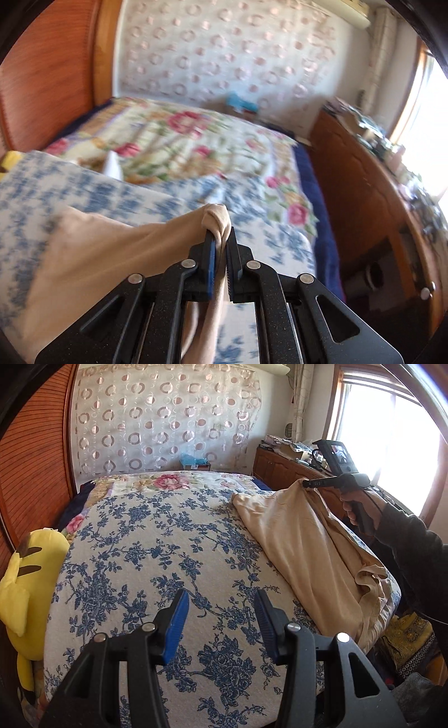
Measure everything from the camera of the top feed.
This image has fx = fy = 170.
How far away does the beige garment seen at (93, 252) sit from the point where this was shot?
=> approx. 145 millimetres
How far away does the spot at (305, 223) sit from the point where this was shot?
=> approx. 621 millimetres
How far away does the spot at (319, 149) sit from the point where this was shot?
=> approx. 1543 millimetres
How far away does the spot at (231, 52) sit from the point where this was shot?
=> approx. 1333 millimetres
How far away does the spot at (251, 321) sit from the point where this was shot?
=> approx. 144 millimetres
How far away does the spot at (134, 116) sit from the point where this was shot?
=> approx. 908 millimetres
